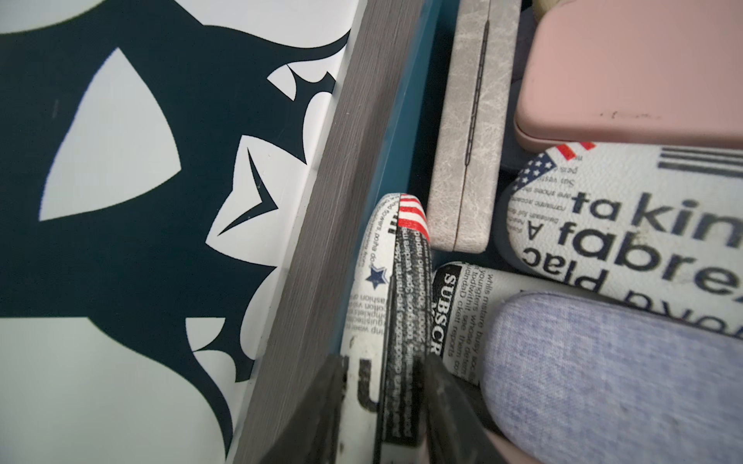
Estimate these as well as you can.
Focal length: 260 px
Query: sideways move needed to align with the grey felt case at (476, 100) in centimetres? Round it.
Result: 5 cm to the right
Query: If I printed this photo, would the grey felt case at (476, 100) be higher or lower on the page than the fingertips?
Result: higher
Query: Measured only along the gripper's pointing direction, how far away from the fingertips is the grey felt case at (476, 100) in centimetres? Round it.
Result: 9 cm
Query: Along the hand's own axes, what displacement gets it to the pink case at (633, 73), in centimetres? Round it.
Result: 11 cm to the right, 9 cm up and 6 cm forward
